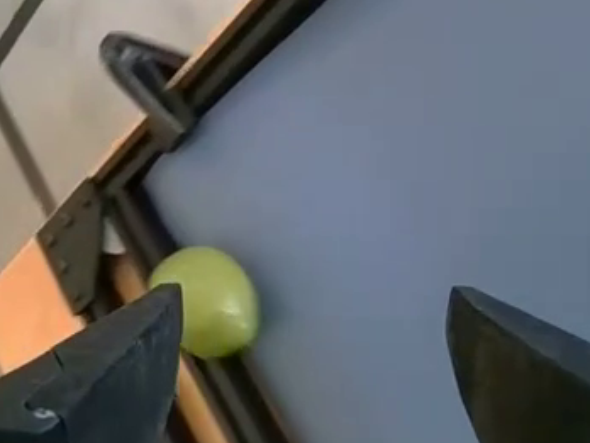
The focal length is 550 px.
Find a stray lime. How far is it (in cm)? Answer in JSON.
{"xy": [205, 302], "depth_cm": 25.1}
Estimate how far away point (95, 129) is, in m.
1.534
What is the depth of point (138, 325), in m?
0.087
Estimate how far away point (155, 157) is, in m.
0.307
